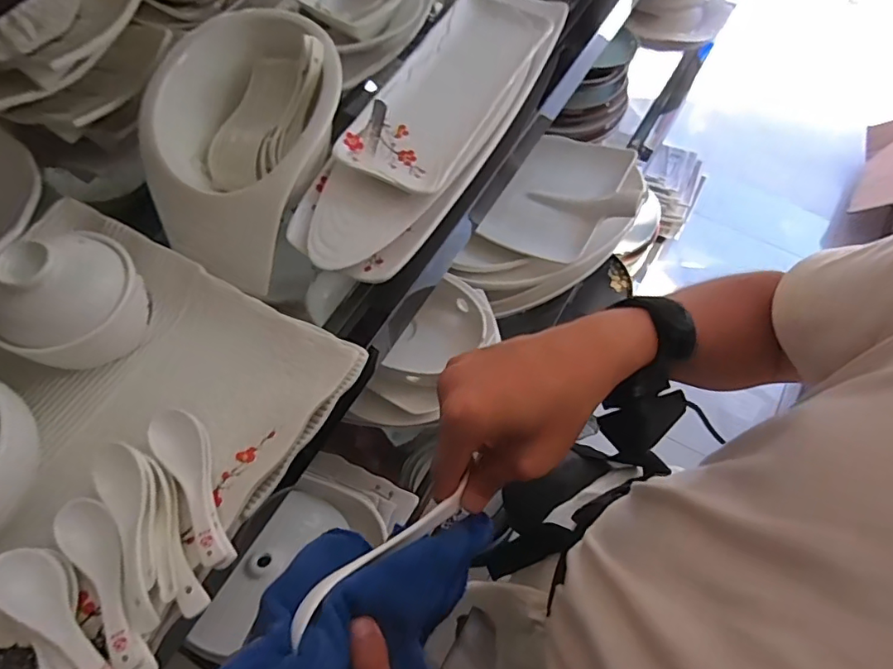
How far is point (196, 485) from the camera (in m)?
0.374
